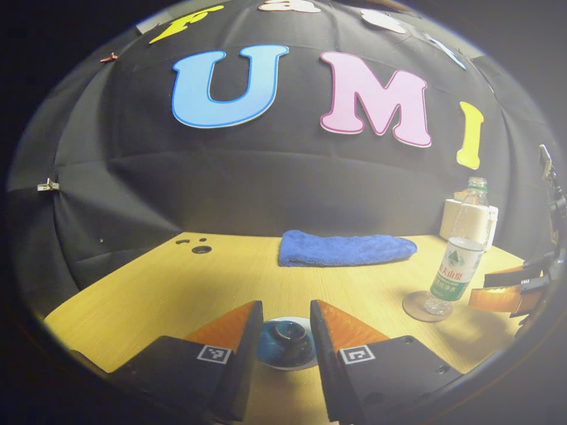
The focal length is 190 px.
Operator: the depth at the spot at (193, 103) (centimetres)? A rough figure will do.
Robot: 38 centimeters
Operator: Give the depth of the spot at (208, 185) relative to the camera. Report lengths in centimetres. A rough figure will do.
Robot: 49 centimeters
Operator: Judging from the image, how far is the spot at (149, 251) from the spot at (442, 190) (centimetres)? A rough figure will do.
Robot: 93 centimeters
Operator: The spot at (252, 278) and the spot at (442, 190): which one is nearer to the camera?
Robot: the spot at (252, 278)
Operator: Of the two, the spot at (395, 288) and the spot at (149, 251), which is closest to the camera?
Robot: the spot at (395, 288)
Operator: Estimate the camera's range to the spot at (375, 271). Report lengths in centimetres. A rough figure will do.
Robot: 36 centimeters
